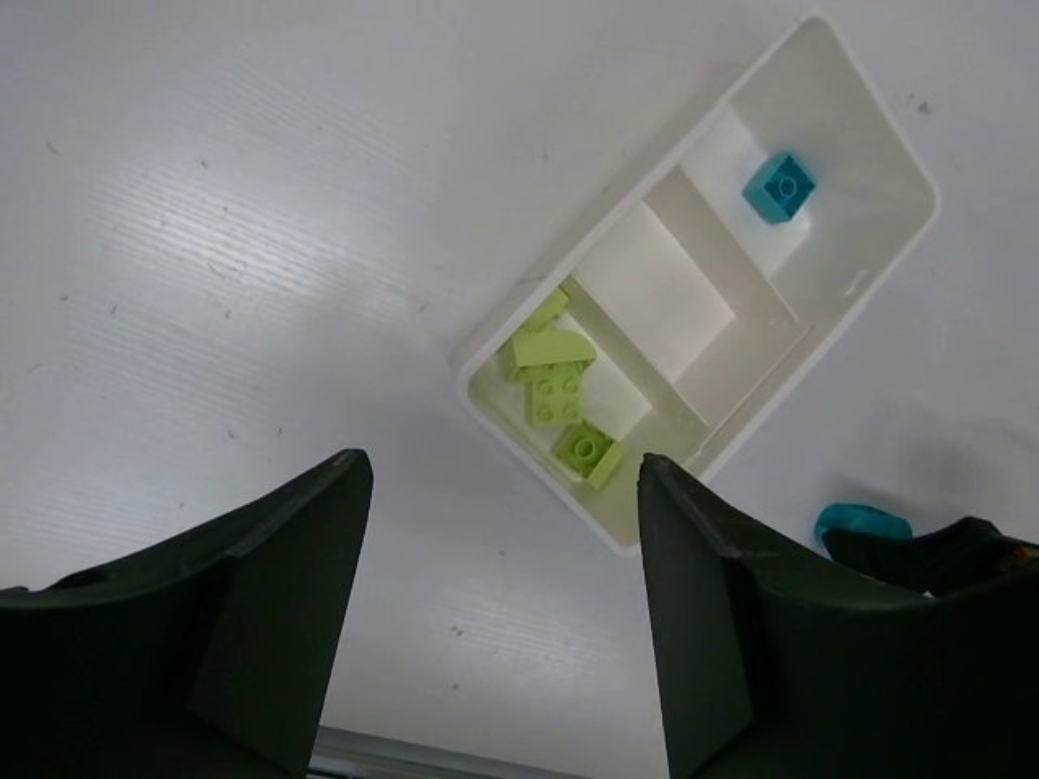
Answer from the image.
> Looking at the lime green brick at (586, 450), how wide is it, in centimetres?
Probably around 3.7 centimetres.
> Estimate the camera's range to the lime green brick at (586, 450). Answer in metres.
0.399 metres.
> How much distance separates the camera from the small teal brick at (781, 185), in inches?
Maybe 16.5 inches.
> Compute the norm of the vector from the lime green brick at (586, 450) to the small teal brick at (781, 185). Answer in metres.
Straight line: 0.218 metres.
